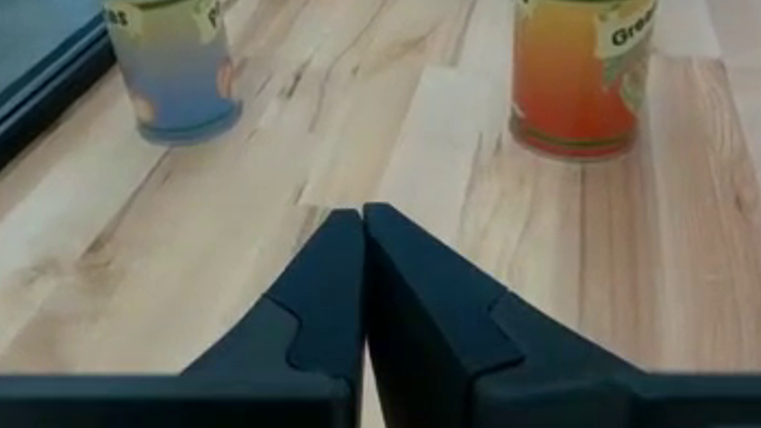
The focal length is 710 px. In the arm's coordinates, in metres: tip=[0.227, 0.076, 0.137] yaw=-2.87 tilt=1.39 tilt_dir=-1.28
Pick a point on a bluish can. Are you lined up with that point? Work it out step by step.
Bluish can: at (170, 42)
Where the gripper would land if lowered straight down: below the picture
Gap right in the picture ≈ -0.088 m
Gap up in the picture ≈ 0.269 m
Picture right, in the arm's axes = (cos(yaw), sin(yaw)) = (cos(-2.87), sin(-2.87)) = (-0.963, -0.268)
Picture up, in the arm's axes = (-sin(yaw), cos(yaw)) = (0.268, -0.963)
Move = gap right × picture right + gap up × picture up = -0.088 × (-0.963, -0.268) + 0.269 × (0.268, -0.963) = (0.157, -0.235) m
Goal = tip + move = (0.227, 0.076) + (0.157, -0.235) = (0.384, -0.159) m
Distance to move = √(0.157² + (-0.235)²) = 0.283 m
Lined up (within 0.02 m)? 0.283 ≥ 0.02, so no
